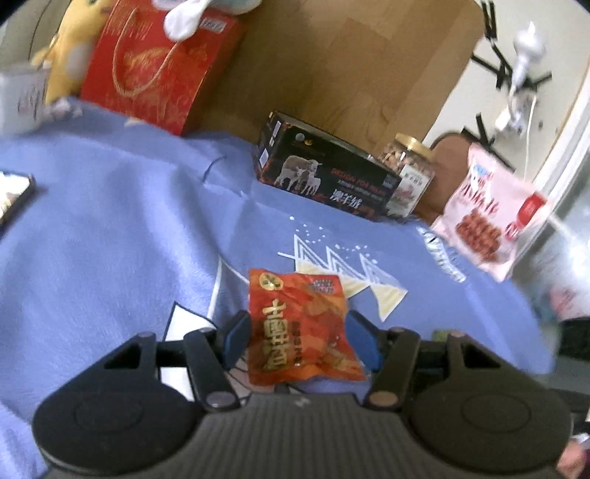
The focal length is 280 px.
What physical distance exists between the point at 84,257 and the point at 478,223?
25.00 inches

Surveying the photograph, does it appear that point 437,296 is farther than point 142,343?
Yes

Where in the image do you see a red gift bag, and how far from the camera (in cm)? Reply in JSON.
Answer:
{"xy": [155, 70], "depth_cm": 28.0}

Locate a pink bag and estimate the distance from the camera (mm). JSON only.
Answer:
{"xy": [490, 217], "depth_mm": 479}

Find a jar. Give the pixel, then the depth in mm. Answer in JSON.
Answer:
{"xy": [409, 173], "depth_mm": 451}

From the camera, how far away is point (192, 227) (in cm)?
19.6

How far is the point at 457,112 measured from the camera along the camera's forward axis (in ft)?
1.56

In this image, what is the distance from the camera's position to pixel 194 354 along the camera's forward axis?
0.08 meters

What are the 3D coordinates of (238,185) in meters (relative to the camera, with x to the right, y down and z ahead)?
(-0.069, -0.073, 0.291)

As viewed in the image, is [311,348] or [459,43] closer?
[311,348]

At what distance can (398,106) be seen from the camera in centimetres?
46.6

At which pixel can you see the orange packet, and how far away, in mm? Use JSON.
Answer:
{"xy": [301, 326], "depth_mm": 166}

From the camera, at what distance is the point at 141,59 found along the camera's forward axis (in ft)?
0.87

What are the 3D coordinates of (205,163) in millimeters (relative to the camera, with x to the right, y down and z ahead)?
(-112, -103, 296)

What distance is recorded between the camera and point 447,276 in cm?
37.7

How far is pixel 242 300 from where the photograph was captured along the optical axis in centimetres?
17.1

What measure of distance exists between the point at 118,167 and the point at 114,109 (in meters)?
0.18

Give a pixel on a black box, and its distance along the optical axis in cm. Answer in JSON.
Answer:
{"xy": [325, 177], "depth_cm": 35.7}

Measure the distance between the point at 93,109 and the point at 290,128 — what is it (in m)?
0.29

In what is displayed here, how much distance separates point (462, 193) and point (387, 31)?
37.7cm

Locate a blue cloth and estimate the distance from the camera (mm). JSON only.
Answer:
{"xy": [129, 228], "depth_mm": 169}

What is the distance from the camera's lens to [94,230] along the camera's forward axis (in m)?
0.15

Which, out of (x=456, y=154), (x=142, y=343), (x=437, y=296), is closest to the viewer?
(x=142, y=343)
